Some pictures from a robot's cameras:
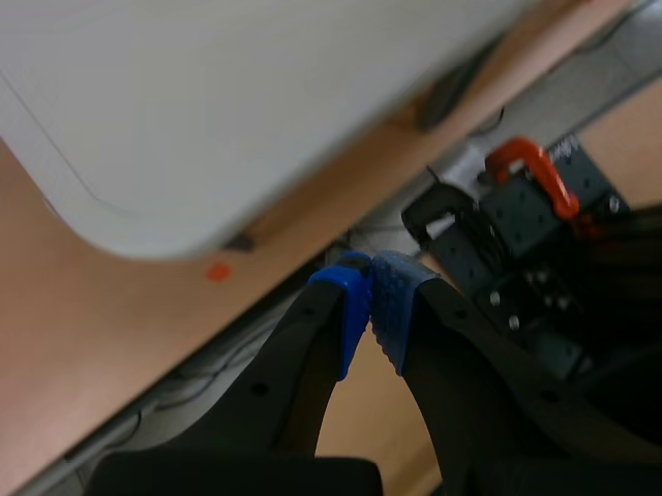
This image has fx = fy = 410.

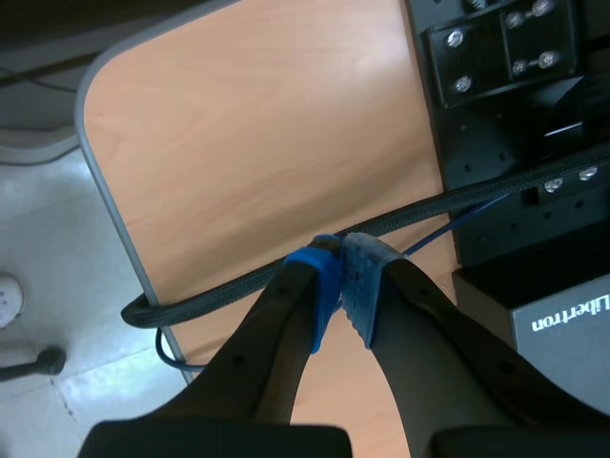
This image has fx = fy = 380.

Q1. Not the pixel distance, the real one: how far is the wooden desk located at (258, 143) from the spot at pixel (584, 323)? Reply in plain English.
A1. The Euclidean distance from the wooden desk located at (258, 143) to the spot at pixel (584, 323) measures 252mm.

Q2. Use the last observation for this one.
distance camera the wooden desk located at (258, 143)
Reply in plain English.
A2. The camera is separated from the wooden desk located at (258, 143) by 261mm.

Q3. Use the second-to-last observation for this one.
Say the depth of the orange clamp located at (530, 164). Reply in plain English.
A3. From where the picture was taken, the orange clamp located at (530, 164) is about 399mm away.

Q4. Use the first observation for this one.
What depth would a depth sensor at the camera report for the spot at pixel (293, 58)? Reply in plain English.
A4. The camera sees the spot at pixel (293, 58) at a depth of 211mm.

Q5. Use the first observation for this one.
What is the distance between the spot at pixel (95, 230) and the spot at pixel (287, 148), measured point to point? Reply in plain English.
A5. The estimated distance from the spot at pixel (287, 148) to the spot at pixel (95, 230) is 107mm.

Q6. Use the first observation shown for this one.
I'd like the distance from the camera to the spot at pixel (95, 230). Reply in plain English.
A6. Seen from the camera, the spot at pixel (95, 230) lies at a depth of 208mm.

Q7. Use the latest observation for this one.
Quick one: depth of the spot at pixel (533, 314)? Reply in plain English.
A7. Relative to the camera, the spot at pixel (533, 314) sits at a depth of 239mm.

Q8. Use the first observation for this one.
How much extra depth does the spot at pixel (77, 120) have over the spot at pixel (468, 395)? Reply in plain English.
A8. The difference in camera distance, the spot at pixel (77, 120) minus the spot at pixel (468, 395), is 126mm.

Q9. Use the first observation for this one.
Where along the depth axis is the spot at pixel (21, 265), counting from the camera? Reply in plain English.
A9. The distance from the camera to the spot at pixel (21, 265) is 413mm.

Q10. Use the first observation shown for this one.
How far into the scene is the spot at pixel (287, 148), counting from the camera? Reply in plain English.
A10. Measured from the camera, the spot at pixel (287, 148) is 210mm away.

